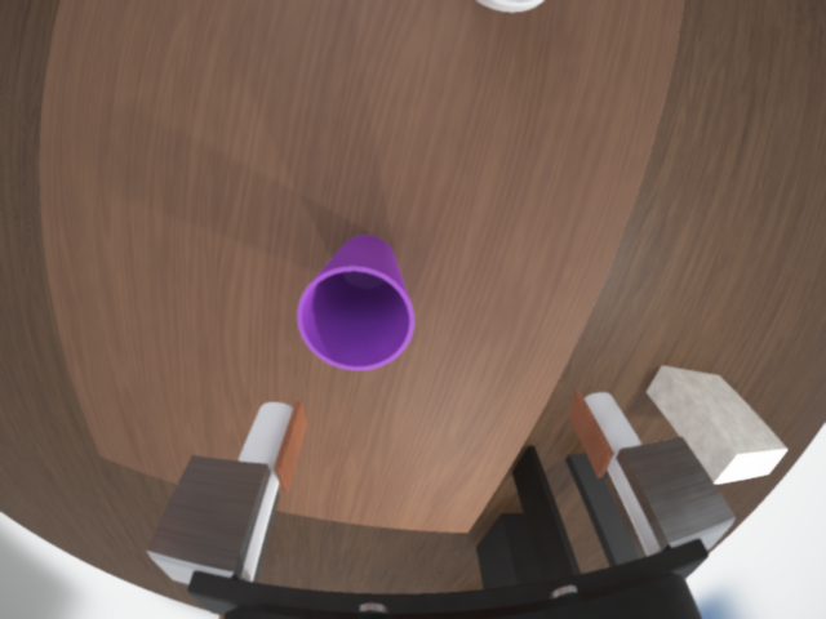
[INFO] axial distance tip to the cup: 8.0 inches
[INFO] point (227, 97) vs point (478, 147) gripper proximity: point (478, 147)
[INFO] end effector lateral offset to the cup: left: 2.0 inches
